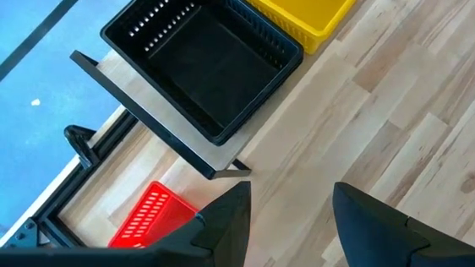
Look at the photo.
[request] Quick question: does the red basket at x=162, y=212 need to move left to line up with the motionless gripper? Return a boolean.
[reply] false
[request] If someone dragged the red basket at x=162, y=212 to the black basket at x=209, y=51, would that drag bring the object closer to the camera or farther from it?
[reply] closer
[request] If the black basket at x=209, y=51 moves to the left, does it get farther from the gripper? Return a boolean.
[reply] true
[request] To head to the red basket at x=162, y=212, should the black basket at x=209, y=51 move down or up in the image?
[reply] down
